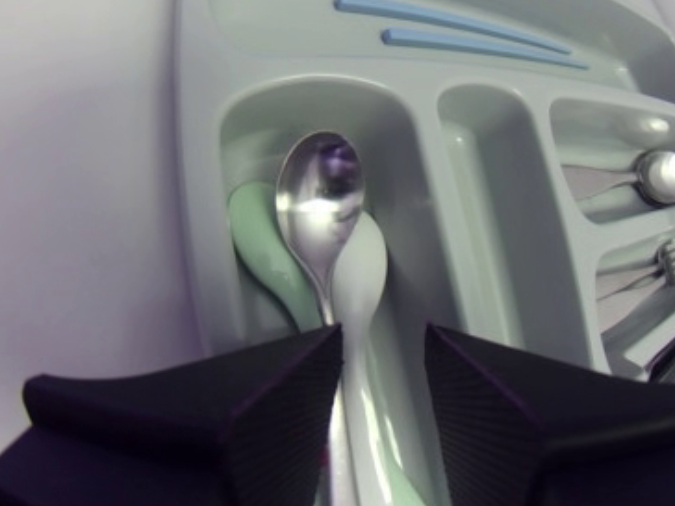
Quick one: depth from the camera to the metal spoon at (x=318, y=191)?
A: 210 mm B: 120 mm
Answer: B: 120 mm
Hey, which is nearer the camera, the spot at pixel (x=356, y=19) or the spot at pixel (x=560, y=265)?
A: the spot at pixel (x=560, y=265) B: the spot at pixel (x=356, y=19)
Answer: A: the spot at pixel (x=560, y=265)
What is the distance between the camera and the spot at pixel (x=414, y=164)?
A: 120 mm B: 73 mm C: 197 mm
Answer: A: 120 mm
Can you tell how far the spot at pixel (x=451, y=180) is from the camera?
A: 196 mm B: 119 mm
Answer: B: 119 mm
